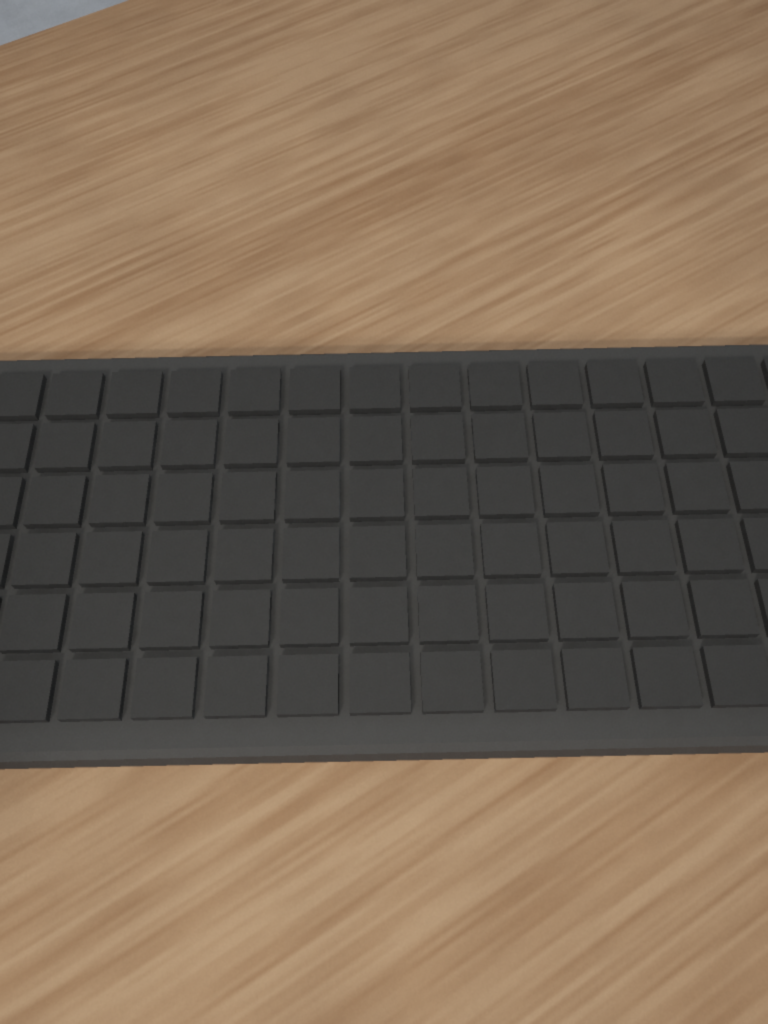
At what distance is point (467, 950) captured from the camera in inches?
8.14

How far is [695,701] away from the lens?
0.217 meters

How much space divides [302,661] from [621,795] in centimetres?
9.2

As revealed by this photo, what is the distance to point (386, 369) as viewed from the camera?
0.267 metres

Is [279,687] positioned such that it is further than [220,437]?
No

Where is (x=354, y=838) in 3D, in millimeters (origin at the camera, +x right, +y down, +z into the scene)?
(-8, 86, 219)

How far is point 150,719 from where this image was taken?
21.9 centimetres

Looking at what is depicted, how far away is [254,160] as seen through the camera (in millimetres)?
336

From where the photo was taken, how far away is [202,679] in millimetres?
224

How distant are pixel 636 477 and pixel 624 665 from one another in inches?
2.26

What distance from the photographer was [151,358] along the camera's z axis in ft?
0.898

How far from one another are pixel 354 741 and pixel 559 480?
0.096 metres

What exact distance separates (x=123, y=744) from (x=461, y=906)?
3.77 inches

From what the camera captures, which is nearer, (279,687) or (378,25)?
(279,687)

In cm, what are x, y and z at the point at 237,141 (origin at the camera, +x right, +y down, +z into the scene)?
(-6.0, -15.1, 34.1)

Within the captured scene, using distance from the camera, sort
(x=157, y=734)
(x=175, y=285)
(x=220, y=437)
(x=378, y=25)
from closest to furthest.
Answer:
(x=157, y=734), (x=220, y=437), (x=175, y=285), (x=378, y=25)

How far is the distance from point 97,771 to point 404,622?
0.305 feet

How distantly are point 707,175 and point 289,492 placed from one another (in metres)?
0.218

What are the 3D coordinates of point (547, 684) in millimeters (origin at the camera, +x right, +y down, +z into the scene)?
(43, 45, 220)

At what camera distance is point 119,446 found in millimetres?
255

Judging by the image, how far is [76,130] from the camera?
345mm

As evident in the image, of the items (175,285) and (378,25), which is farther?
(378,25)

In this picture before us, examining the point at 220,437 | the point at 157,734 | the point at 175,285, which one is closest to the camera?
the point at 157,734
